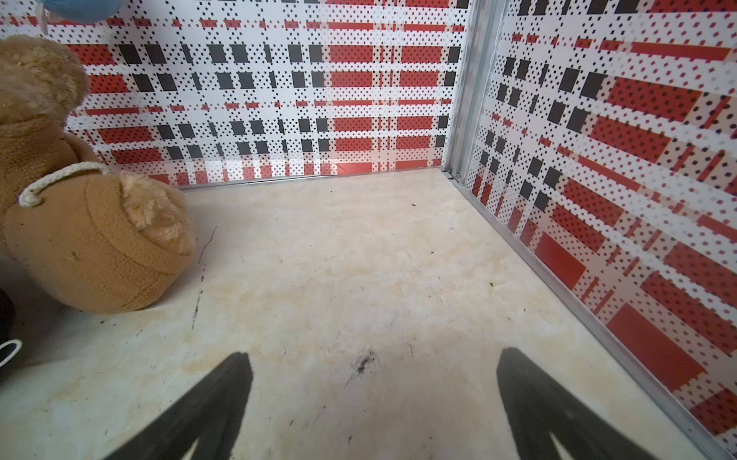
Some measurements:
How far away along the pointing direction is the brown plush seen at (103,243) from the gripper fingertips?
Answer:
About 102 millimetres along the axis.
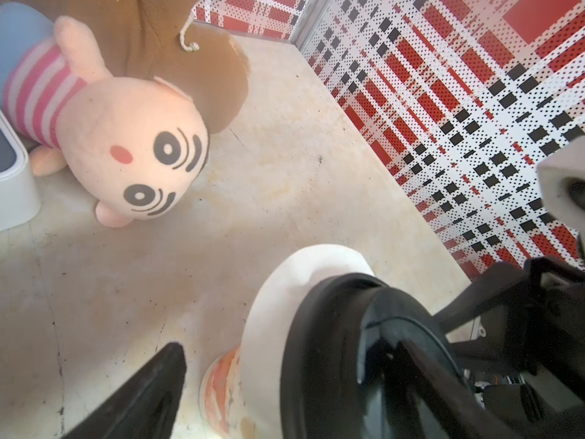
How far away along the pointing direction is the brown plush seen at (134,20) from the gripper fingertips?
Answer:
About 212 millimetres along the axis.
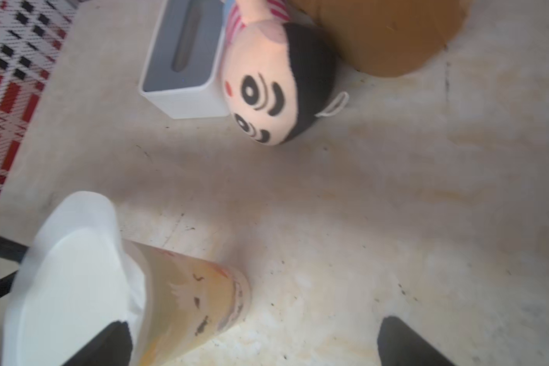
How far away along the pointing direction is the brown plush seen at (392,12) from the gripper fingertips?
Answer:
About 183 millimetres along the axis.
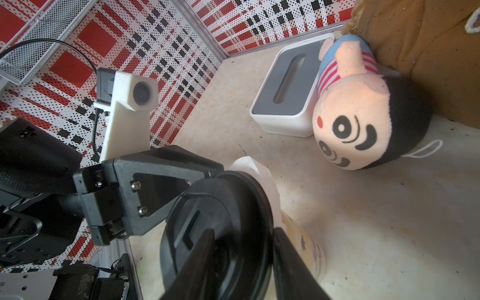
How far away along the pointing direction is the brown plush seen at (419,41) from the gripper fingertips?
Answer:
About 139 millimetres along the axis.
